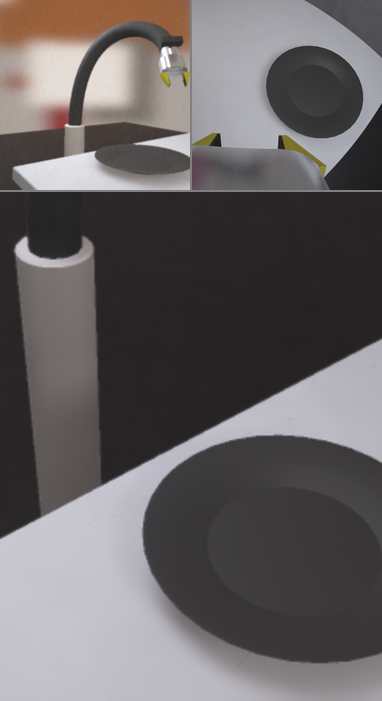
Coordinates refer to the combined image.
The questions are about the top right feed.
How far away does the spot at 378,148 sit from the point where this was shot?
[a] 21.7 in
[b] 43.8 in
[b] 43.8 in

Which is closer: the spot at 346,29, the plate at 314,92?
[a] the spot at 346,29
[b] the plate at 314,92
[b] the plate at 314,92

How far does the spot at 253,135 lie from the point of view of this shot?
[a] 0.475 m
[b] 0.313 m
[b] 0.313 m

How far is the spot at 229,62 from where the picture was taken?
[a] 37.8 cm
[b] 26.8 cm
[a] 37.8 cm

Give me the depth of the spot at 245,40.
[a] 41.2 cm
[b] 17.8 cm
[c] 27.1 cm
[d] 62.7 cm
[a] 41.2 cm

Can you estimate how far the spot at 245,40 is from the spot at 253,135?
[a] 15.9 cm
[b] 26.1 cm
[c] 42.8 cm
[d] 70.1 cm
[b] 26.1 cm

